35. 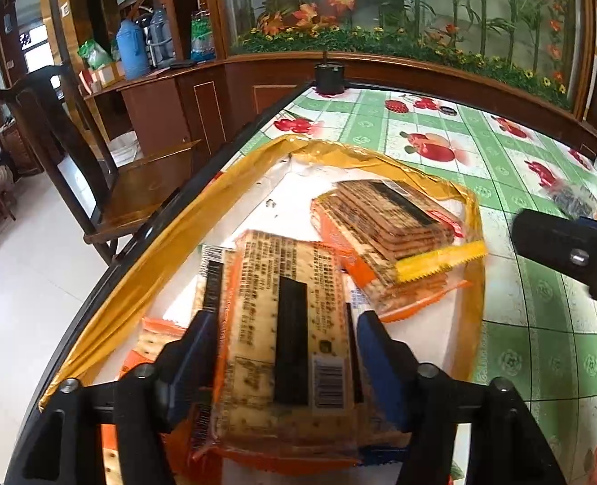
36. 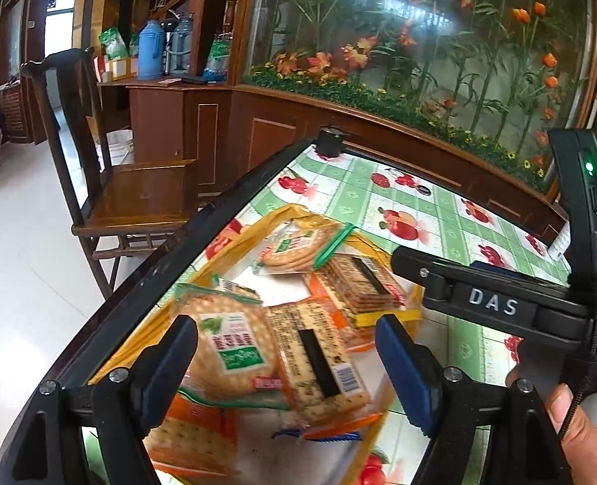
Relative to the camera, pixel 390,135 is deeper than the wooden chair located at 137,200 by 37.6cm.
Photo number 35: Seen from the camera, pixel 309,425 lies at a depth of 8.4cm.
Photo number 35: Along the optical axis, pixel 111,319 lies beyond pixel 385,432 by 3.0cm.
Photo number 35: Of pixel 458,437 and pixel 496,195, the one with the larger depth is pixel 496,195.
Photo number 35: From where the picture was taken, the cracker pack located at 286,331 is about 10.4cm away.
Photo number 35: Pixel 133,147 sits 137.7cm from the camera.
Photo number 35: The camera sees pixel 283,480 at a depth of 9.8cm.
